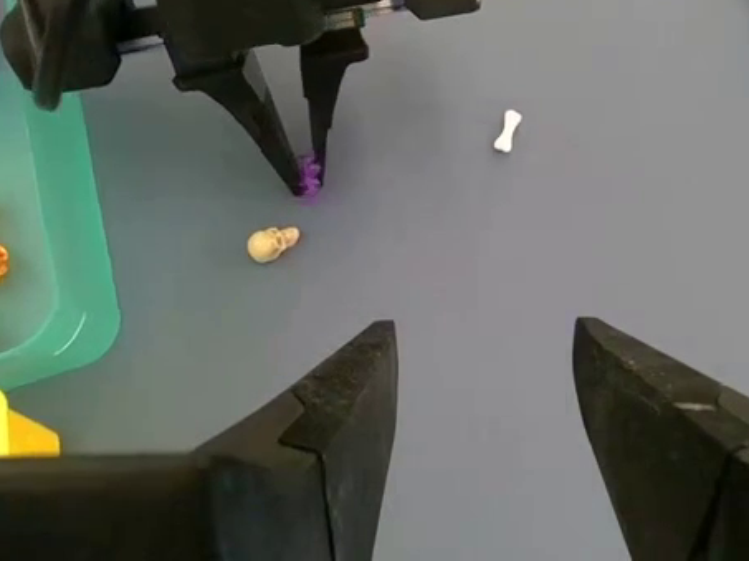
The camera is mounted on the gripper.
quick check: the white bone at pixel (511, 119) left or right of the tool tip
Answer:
right
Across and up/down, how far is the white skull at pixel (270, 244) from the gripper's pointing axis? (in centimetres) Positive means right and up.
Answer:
[-8.7, -2.5]
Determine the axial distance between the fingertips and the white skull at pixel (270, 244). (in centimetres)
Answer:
14.8
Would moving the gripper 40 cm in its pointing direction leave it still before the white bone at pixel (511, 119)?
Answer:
Nope
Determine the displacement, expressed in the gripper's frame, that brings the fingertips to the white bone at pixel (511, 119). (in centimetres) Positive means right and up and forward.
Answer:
[3.4, 2.6, 20.9]
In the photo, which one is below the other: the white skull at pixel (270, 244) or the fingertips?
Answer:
The fingertips
